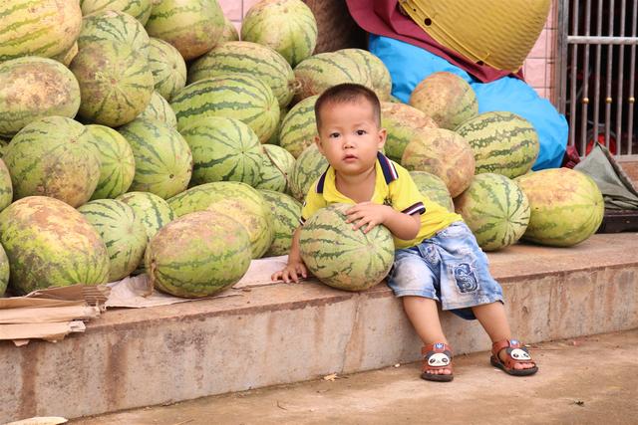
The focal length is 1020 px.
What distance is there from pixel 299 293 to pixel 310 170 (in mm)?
1000

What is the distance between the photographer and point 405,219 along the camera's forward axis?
13.7 ft

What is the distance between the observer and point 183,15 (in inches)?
222

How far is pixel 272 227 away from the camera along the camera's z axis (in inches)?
186

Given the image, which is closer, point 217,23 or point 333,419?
point 333,419

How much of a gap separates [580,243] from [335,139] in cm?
192

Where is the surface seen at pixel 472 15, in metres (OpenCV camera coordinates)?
(1.05, -1.35, 6.96)

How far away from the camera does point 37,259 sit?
3.68m

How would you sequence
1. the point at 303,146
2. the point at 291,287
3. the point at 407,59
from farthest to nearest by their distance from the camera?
the point at 407,59, the point at 303,146, the point at 291,287

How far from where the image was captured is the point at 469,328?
453 cm

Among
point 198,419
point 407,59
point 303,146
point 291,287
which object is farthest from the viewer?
point 407,59

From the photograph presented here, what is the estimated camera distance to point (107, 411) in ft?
11.7

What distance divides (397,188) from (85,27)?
1.82 meters

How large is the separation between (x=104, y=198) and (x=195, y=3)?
166 cm

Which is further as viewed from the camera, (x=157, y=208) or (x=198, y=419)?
(x=157, y=208)

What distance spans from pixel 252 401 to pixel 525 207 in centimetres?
198

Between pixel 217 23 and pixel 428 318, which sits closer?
pixel 428 318

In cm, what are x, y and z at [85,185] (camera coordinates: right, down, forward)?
(-96, -11, 416)

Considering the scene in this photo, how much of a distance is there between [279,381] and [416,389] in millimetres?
532

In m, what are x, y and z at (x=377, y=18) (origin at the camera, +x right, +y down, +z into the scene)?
(0.41, -1.36, 7.11)

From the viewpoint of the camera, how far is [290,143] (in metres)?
5.48

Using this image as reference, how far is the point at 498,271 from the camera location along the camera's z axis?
466 centimetres

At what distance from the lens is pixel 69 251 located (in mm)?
3707
